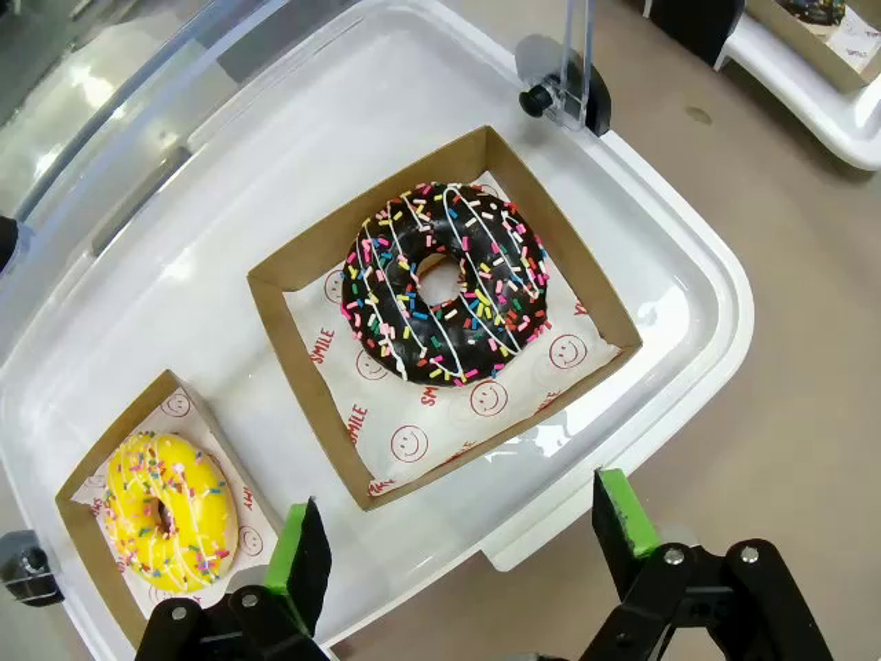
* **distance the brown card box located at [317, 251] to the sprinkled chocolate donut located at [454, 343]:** 0.088 m
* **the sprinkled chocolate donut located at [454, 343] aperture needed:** 0.090 m
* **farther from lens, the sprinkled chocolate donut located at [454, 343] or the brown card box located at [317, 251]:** the brown card box
